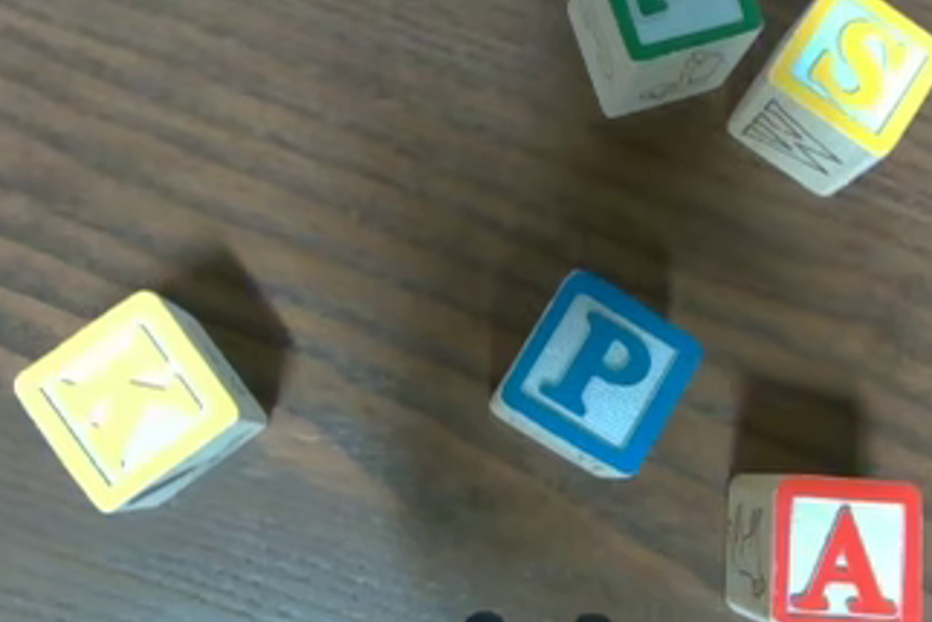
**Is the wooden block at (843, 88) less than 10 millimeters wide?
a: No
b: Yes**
a

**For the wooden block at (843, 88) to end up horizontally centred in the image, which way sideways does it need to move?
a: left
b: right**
a

